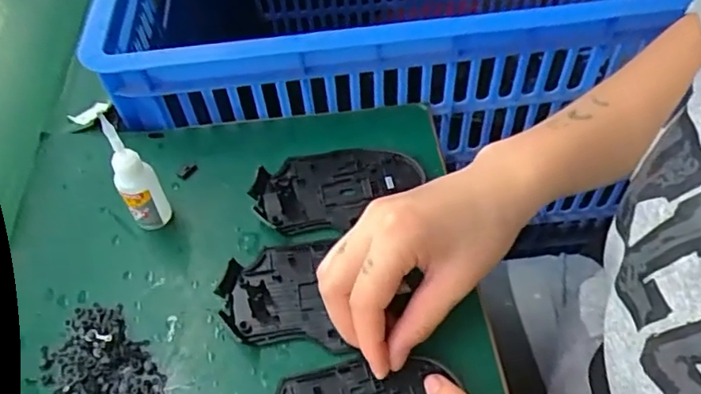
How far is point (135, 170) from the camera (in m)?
0.345
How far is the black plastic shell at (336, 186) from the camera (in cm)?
39.9
